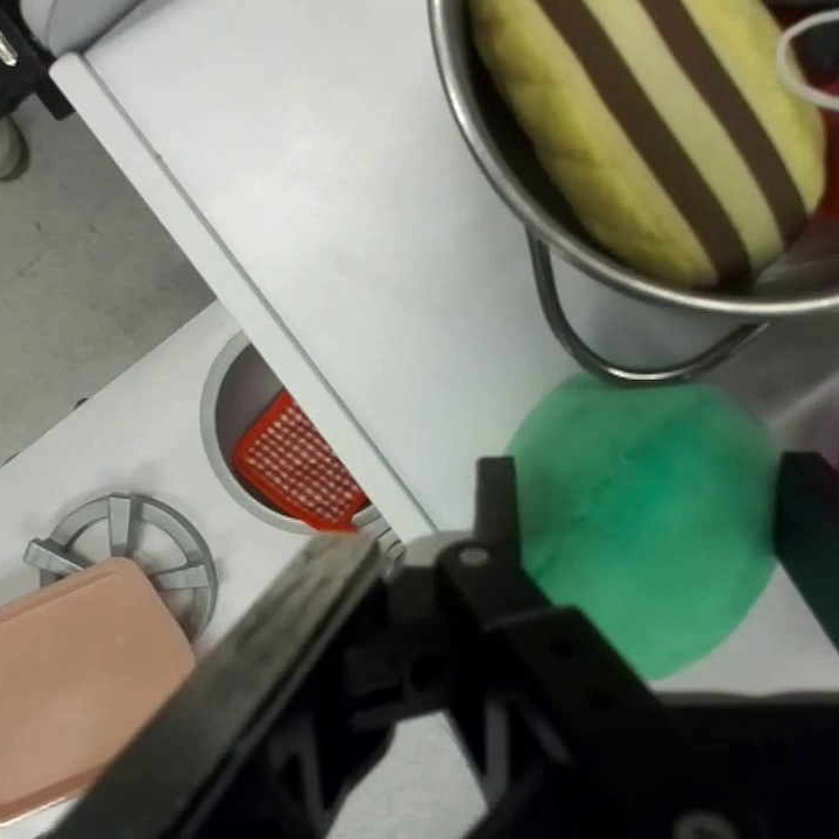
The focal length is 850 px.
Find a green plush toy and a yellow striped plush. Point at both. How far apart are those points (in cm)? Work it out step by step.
Green plush toy: pixel (643, 558), depth ≈ 15.7 cm
Yellow striped plush: pixel (657, 153), depth ≈ 15.8 cm
Offset across the image ≈ 7.5 cm
Depth offset = 15.8 − 15.7 = 0.1 cm
Distance = √(offset across the image² + depth offset²) = √(7.5² + 0.1²) = 7.5 cm
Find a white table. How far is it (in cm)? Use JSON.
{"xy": [318, 210], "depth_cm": 21.5}
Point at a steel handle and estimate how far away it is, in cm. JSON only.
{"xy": [647, 375], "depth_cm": 17.9}
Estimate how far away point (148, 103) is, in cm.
21.4
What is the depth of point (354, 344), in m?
0.220
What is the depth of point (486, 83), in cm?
17.1
